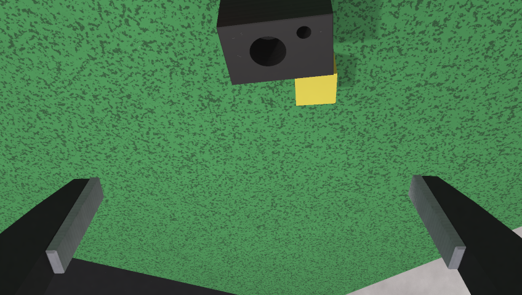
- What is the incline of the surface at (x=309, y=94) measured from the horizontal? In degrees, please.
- 0 degrees
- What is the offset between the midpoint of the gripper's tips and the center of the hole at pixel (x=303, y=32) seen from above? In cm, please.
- 4 centimetres
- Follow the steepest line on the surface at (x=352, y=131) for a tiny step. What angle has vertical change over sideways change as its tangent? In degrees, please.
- 0 degrees
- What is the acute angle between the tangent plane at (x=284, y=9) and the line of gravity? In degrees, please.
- 0 degrees
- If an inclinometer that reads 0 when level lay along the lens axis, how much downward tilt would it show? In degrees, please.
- 39 degrees
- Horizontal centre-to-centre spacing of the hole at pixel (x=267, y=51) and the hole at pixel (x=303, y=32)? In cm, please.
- 2 centimetres
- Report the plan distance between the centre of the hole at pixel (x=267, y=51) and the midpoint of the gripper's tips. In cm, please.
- 4 centimetres
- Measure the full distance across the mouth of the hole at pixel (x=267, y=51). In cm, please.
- 2 centimetres
